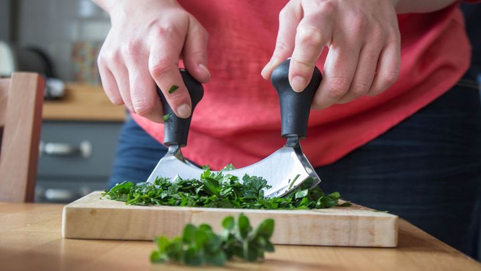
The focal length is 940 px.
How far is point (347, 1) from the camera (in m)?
1.070
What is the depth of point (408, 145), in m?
1.306
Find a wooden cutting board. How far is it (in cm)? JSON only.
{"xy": [174, 221], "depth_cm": 90.0}
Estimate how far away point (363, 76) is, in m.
1.069
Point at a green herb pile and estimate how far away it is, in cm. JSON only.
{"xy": [218, 193], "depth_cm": 95.5}
